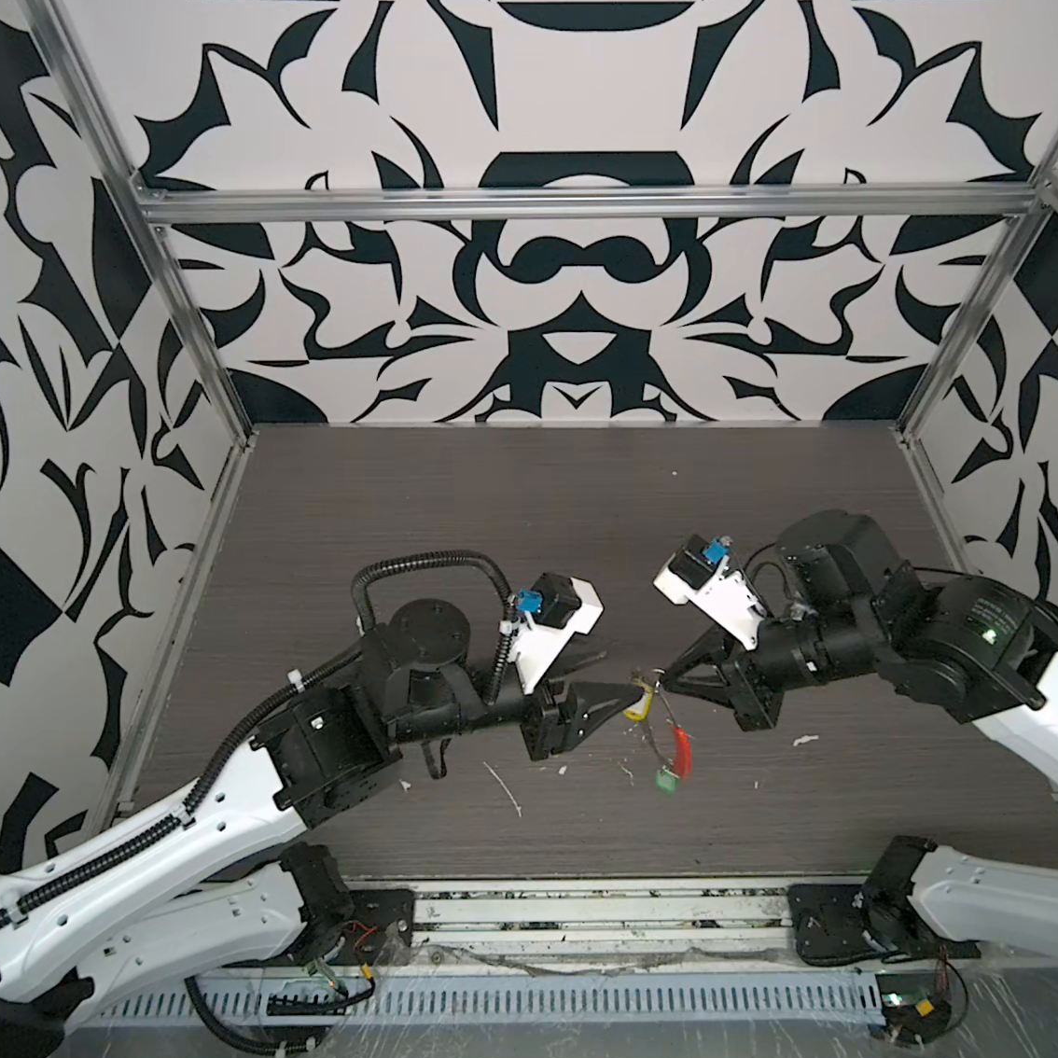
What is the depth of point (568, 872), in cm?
79.0
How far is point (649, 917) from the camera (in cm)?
76.3
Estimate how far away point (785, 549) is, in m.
0.494
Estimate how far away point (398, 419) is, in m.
1.256
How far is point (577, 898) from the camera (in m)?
0.781
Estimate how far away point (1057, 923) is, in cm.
51.7
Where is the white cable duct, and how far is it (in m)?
(790, 989), 0.717 m
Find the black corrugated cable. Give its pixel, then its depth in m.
(195, 995), 0.710 m
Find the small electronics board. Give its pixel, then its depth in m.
(911, 1019), 0.709 m
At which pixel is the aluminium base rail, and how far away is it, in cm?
(463, 928), 76.2 cm
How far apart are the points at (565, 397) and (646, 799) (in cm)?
66.6
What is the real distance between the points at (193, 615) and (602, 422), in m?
0.731
